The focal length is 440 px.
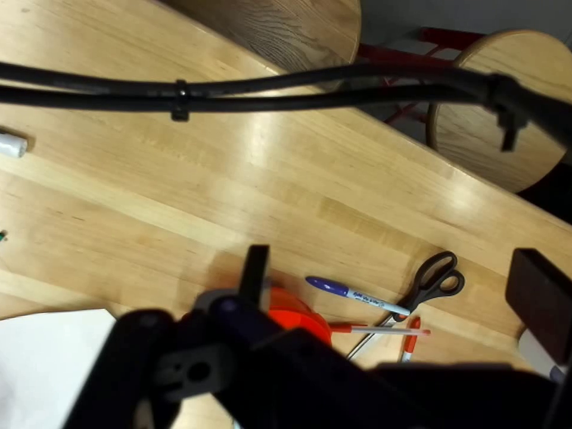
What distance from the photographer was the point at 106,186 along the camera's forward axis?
1.481 feet

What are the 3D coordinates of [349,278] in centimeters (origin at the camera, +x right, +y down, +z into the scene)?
(7.9, 7.9, 53.6)

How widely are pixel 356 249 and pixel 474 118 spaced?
19.28 inches

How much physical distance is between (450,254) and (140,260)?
364 mm

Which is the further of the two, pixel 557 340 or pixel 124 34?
pixel 124 34

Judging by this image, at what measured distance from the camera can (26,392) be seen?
0.518 meters

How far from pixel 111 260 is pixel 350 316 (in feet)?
0.958

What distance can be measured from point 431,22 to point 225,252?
1283 millimetres

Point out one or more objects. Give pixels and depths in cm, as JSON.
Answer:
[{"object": "table", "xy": [139, 190], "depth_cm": 45.7}, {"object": "scissors", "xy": [419, 291], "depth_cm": 54.7}, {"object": "blue pen", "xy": [357, 295], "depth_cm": 53.3}, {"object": "red pen", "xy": [373, 329], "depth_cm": 56.0}, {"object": "red marker", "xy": [411, 339], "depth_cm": 58.1}, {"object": "stool", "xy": [540, 73], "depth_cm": 82.7}]

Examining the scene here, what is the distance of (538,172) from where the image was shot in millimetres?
914

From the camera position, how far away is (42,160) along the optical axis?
0.433 meters

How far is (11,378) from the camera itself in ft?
1.669

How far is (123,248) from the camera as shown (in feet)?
1.570

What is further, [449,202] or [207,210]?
[449,202]

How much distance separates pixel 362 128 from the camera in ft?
1.529

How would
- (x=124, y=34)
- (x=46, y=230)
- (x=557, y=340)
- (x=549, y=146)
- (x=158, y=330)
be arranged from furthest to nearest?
(x=549, y=146) > (x=46, y=230) > (x=124, y=34) > (x=557, y=340) > (x=158, y=330)

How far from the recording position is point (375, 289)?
0.549 m

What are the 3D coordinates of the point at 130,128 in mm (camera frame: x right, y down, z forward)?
(-150, -83, 433)
